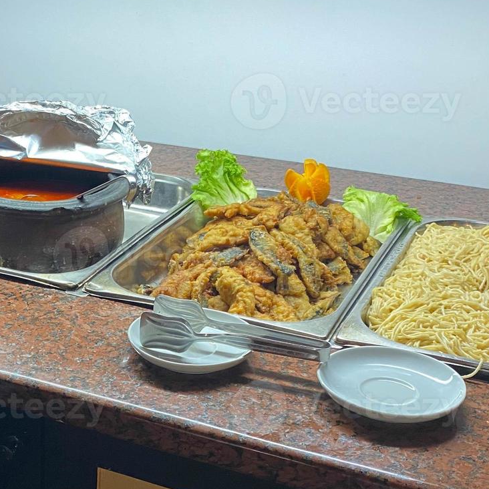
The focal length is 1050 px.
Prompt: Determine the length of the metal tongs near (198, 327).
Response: 0.6 feet.

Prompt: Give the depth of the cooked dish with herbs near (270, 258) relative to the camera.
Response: 4.1 feet.

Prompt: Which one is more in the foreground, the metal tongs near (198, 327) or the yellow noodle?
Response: The metal tongs.

